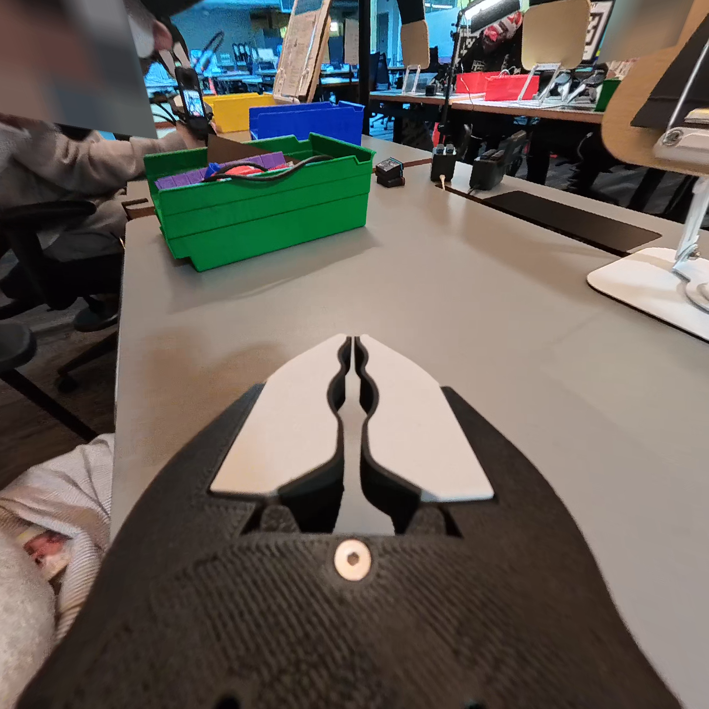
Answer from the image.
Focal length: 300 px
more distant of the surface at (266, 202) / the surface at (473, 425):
The surface at (266, 202).
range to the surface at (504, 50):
229.0 cm.
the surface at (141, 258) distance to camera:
43.1 cm.
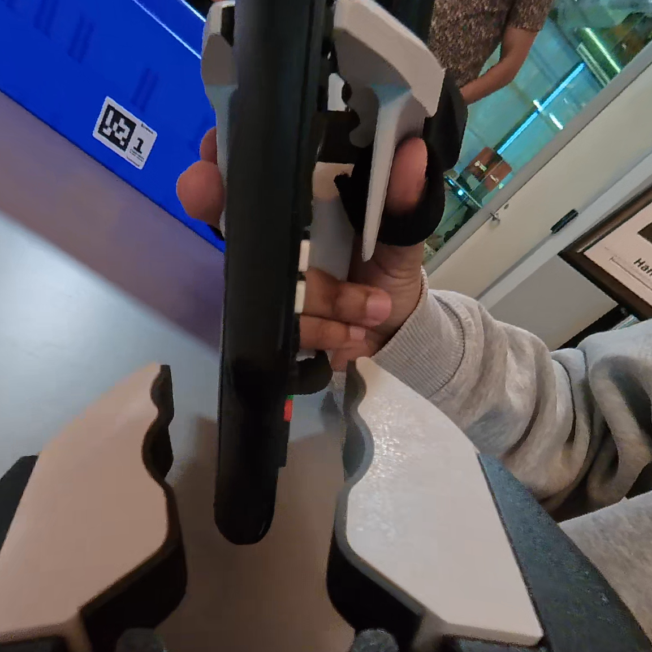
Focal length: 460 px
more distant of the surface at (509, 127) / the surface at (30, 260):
The surface at (509, 127).
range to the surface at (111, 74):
32.2 cm.
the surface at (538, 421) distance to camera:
34.2 cm.
